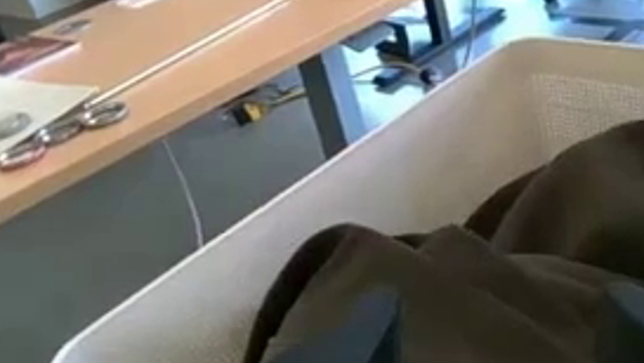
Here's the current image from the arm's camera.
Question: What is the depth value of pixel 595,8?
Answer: 307.3 centimetres or so.

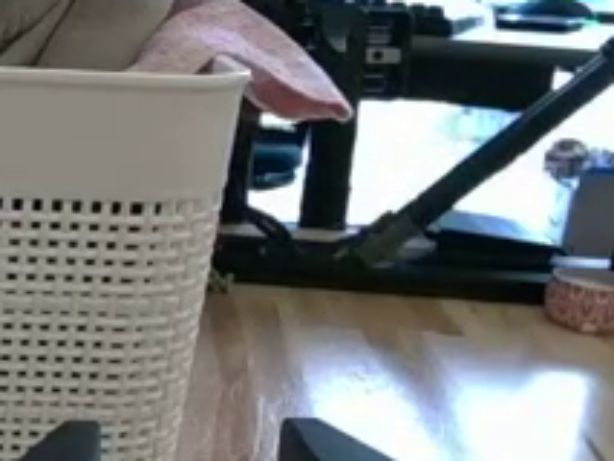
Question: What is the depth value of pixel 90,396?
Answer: 19.6 centimetres or so.

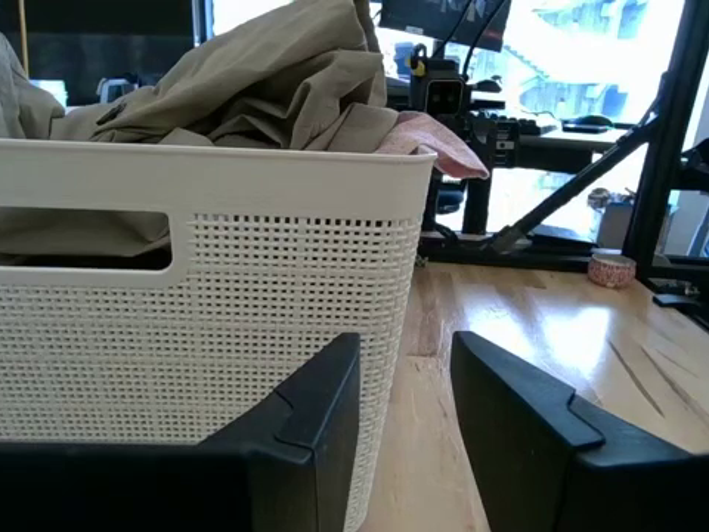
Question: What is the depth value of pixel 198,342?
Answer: 20.5 centimetres or so.

